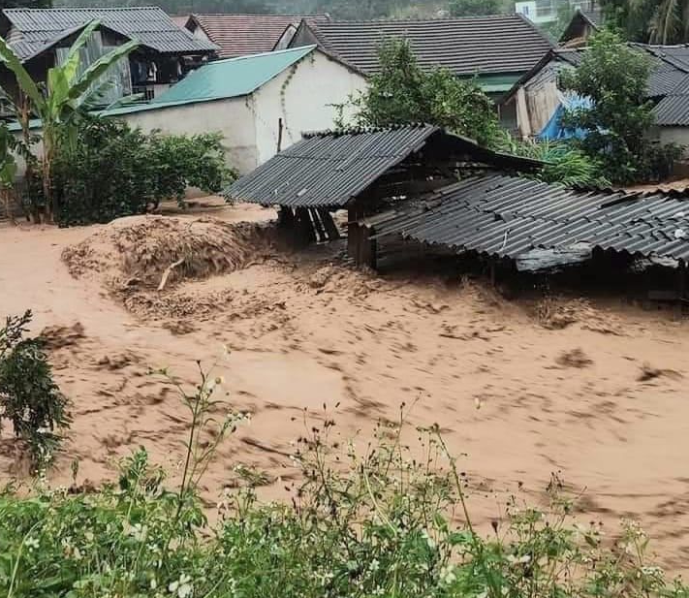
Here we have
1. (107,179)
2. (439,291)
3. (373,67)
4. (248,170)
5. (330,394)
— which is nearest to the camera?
(330,394)

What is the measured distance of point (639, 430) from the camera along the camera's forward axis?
8400 millimetres

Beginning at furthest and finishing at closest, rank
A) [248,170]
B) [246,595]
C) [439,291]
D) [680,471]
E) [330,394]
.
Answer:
[248,170] → [439,291] → [330,394] → [680,471] → [246,595]

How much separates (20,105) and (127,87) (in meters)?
4.42

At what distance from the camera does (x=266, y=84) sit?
23.1 m

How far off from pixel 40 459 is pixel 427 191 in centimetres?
1006

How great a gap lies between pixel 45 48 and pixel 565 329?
20276 mm

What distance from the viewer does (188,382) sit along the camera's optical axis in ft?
28.0

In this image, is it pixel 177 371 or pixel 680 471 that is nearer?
pixel 680 471

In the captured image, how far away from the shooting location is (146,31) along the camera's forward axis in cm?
2866

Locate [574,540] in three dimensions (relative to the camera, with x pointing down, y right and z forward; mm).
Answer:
(1154, 1102, 4288)

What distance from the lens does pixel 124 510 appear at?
3.85 metres

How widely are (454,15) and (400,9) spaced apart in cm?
960

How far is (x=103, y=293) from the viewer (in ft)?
43.3

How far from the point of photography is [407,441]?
763 centimetres

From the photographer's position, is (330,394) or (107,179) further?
(107,179)

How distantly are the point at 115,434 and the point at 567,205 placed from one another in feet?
27.9

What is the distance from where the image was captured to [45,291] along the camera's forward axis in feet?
42.3

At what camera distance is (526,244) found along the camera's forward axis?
11.8 metres

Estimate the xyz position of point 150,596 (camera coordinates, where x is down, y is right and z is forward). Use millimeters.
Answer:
(961, -626, 2957)

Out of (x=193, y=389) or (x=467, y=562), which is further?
(x=193, y=389)

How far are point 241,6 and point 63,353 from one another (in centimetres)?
6424

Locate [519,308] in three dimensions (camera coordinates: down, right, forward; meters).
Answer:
(0.13, 2.43, 12.22)
